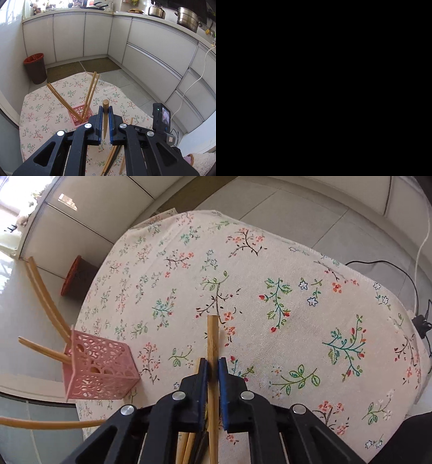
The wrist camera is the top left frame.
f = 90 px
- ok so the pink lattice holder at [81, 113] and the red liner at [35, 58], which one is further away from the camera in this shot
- The red liner.
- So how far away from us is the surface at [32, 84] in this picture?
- 77.1 cm.
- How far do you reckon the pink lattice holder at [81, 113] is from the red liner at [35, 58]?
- 98.9 cm.
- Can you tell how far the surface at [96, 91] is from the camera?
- 49.8 cm.
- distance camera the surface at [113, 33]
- 109.4 cm.
